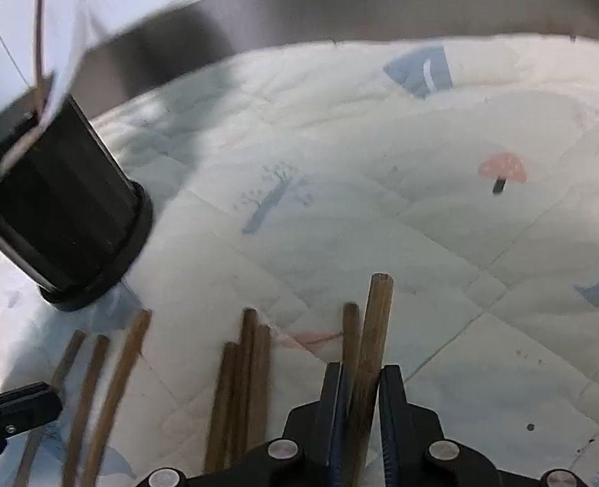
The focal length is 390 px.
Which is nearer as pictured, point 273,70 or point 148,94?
point 273,70

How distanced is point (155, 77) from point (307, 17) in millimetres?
135

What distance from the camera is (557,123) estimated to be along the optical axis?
7.86 inches

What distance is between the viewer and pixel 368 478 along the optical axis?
0.125m

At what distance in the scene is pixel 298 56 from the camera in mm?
268

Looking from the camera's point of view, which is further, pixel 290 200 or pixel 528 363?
pixel 290 200

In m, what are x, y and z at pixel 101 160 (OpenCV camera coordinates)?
(-0.131, -0.055, 0.224)

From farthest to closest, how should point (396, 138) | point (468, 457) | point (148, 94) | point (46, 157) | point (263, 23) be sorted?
point (148, 94), point (263, 23), point (396, 138), point (46, 157), point (468, 457)

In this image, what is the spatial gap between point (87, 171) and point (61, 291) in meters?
0.085

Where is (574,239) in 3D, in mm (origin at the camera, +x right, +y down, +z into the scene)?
(135, -4, 155)

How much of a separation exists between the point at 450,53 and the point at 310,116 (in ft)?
0.370

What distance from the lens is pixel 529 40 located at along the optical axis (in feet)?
0.737

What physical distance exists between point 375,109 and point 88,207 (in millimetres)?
201

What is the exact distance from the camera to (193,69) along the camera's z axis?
28.9 centimetres

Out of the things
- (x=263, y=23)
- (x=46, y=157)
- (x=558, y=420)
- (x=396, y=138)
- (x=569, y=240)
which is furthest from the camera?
(x=263, y=23)

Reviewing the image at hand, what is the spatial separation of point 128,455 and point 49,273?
4.99 inches

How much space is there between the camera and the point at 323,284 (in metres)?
0.188

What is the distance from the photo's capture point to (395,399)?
0.096 meters

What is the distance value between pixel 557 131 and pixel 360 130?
131mm

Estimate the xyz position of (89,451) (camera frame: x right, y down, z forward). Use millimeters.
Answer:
(-120, 108, 164)

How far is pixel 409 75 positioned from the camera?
9.66 inches

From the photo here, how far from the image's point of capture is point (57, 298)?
0.761 feet

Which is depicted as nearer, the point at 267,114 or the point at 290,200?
the point at 290,200
